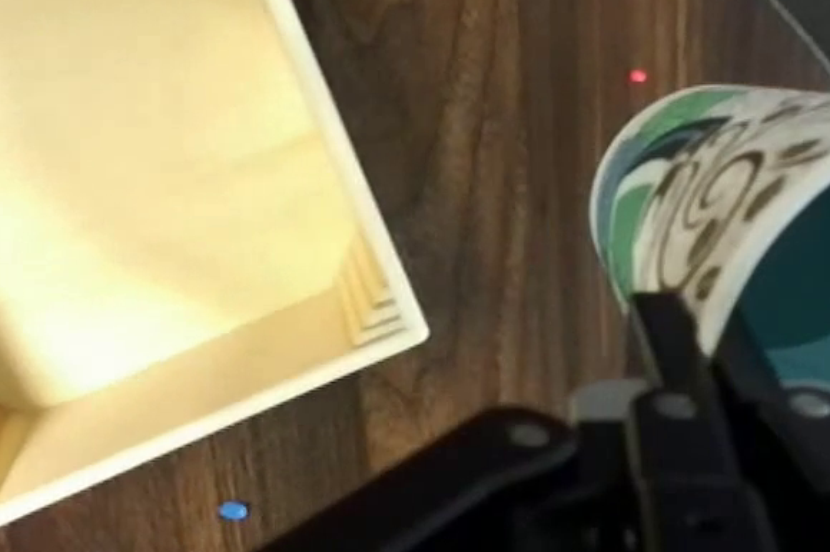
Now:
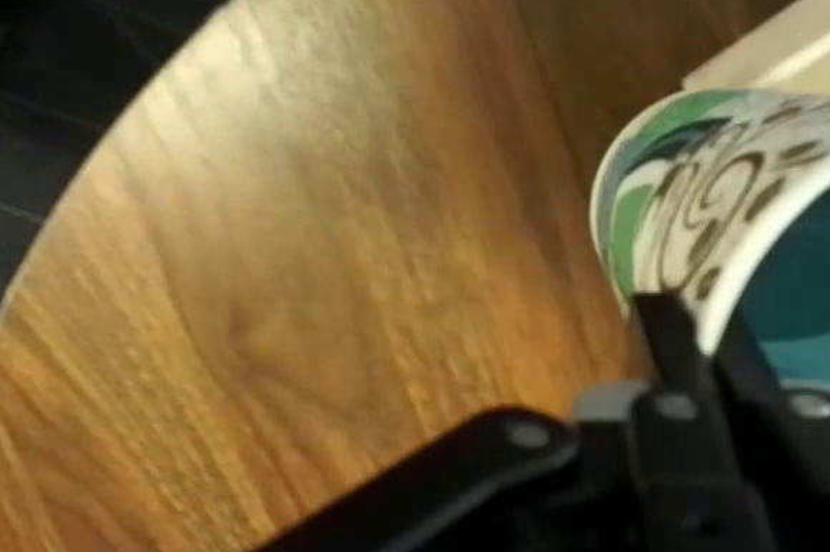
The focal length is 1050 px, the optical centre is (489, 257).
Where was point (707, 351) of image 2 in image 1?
on the gripper
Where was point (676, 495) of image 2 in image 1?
on the gripper
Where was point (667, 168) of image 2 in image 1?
moved
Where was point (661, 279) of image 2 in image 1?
moved
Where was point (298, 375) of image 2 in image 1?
out of view
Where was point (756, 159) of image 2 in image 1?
moved
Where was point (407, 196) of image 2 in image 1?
out of view
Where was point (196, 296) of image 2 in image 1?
out of view
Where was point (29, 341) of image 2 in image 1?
out of view
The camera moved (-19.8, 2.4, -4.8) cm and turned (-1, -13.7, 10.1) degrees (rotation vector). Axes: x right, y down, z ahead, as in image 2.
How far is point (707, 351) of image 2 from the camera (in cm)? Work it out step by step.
Same point in image 1: it moves with the camera, so can't triangulate
Estimated depth ≈ 14.7 cm
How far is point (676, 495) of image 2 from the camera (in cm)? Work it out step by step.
Same point in image 1: it moves with the camera, so can't triangulate
Estimated depth ≈ 10.2 cm
